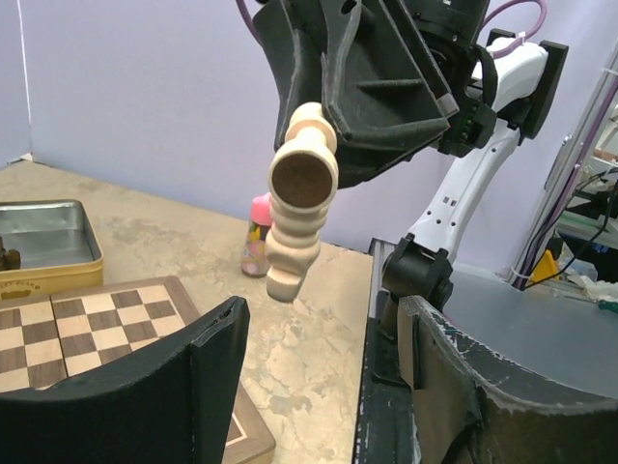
The camera sees pixel (431,355) at a depth of 9.7 centimetres.
The distance from pixel (548,324) to pixel (154,158) is 81.8 centimetres.
In this image, pixel (154,158) is behind pixel (466,72) by roughly 57.8 centimetres.
Seen from the camera, of pixel (311,420) and pixel (548,324) the further one is pixel (548,324).
The real-world distance between pixel (466,72) and pixel (431,355) is approximately 26.0 centimetres.
